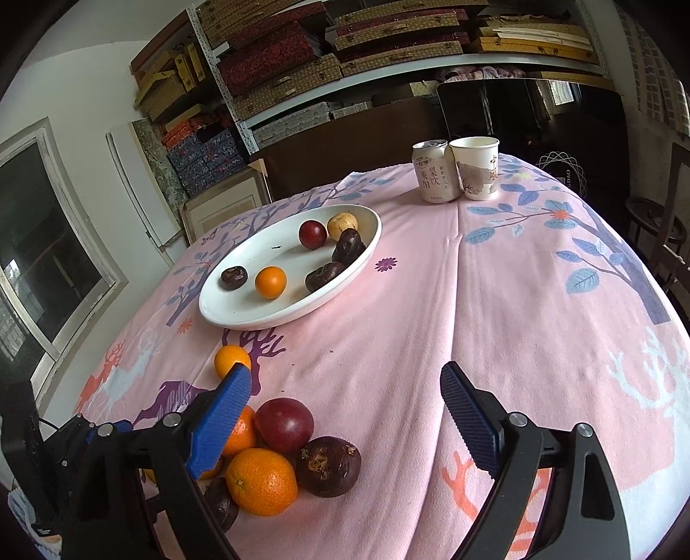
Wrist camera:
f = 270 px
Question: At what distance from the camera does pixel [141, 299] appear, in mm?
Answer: 1131mm

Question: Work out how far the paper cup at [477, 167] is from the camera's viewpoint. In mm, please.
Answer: 295mm

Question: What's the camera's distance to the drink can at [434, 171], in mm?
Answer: 332mm

